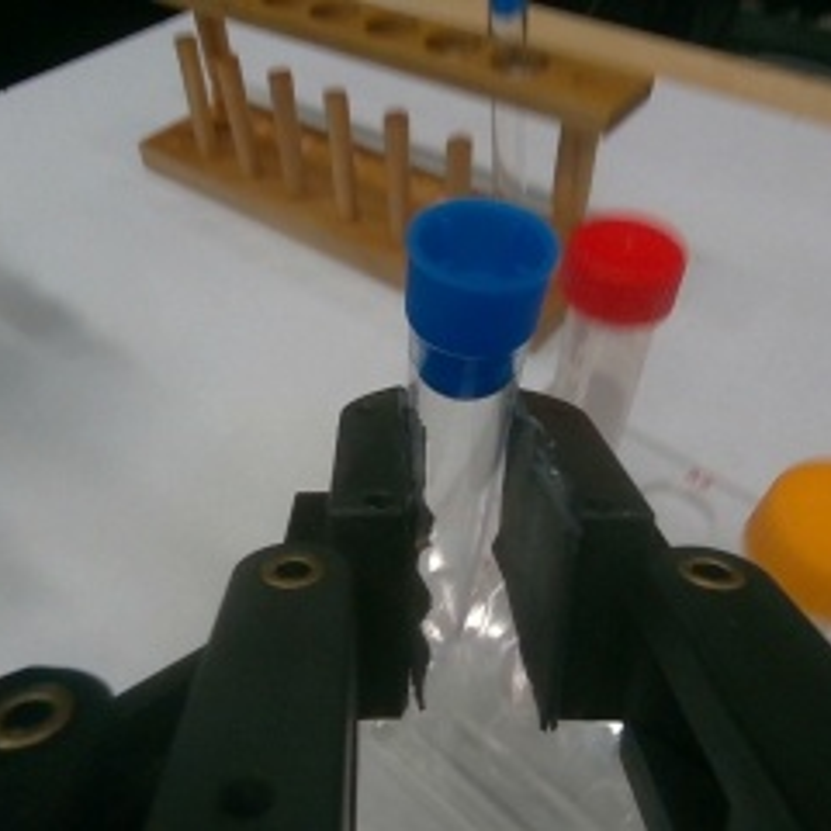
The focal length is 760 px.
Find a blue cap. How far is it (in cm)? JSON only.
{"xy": [479, 285], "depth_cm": 7.0}
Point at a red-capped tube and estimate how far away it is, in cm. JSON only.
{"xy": [621, 278], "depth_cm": 12.6}
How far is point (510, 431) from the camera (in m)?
0.10
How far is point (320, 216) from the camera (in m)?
0.34
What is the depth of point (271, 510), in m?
0.25
